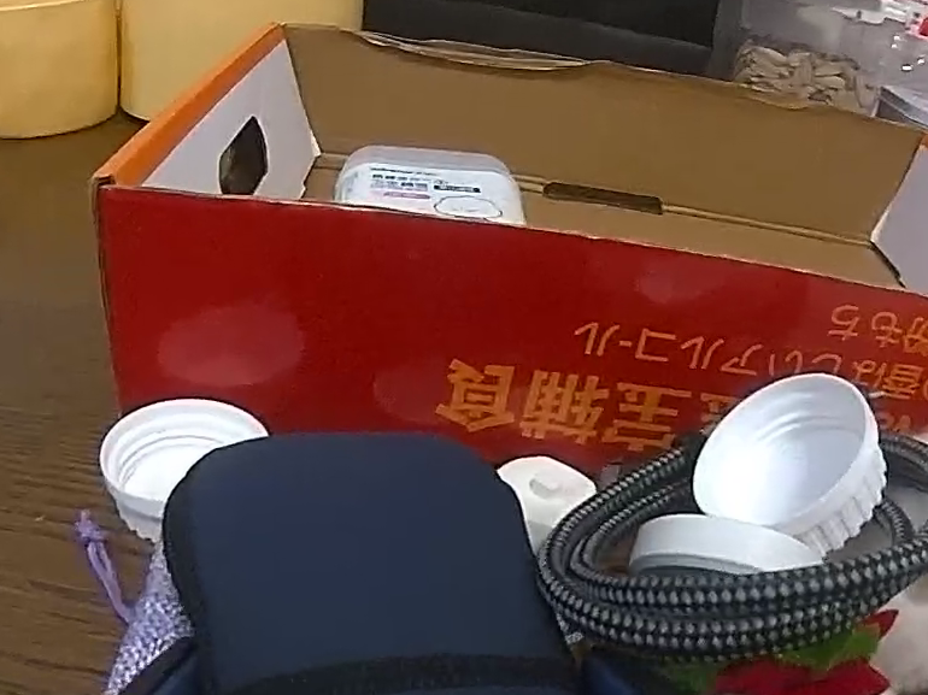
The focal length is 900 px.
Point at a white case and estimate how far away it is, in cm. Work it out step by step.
Location: (427, 188)
Edge pixels: (340, 170), (519, 192)
Span in pixels = sqrt((519 - 340)**2 + (192 - 170)**2) = 180 px
Real span ~ 6.1 cm
Depth = focal length * real span / span in pixels = 900 * 6.1 / 180 = 30.5 cm
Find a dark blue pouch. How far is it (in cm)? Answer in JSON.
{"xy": [371, 596], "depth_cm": 14.5}
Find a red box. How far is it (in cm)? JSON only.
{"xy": [528, 345], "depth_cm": 21.5}
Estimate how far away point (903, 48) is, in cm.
55.0
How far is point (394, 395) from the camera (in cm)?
22.8
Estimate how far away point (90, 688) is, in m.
0.172
